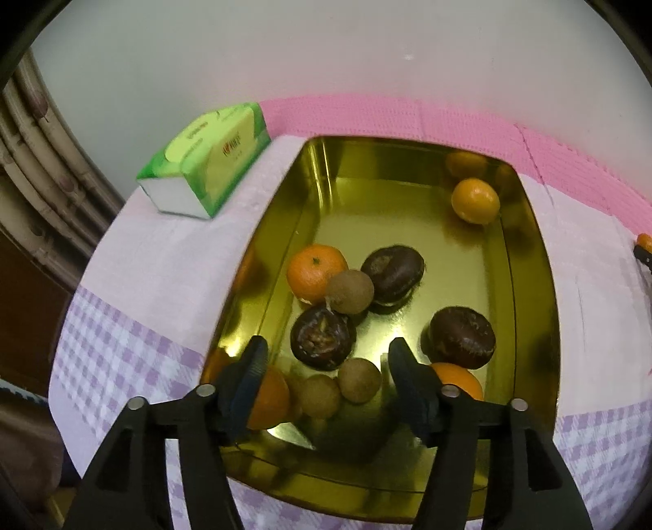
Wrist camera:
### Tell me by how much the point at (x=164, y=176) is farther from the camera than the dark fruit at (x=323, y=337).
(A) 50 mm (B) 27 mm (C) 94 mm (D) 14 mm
A

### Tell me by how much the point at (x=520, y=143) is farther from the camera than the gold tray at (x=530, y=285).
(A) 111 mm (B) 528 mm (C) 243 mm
A

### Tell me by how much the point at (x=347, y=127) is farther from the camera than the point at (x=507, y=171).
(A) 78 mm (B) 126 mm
B

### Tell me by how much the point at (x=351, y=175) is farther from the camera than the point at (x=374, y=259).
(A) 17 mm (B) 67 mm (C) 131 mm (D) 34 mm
B

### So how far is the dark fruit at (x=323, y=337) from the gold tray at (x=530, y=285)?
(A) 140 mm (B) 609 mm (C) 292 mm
A

